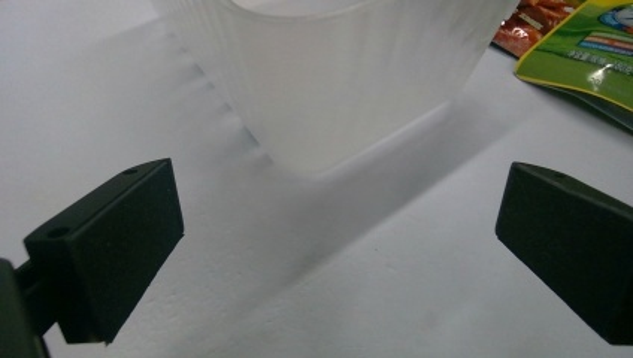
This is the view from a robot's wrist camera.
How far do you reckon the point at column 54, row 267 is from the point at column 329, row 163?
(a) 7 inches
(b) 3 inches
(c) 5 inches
c
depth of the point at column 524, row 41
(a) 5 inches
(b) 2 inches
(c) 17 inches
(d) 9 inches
d
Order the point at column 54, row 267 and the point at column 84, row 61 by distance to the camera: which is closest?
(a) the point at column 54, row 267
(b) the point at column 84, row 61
a
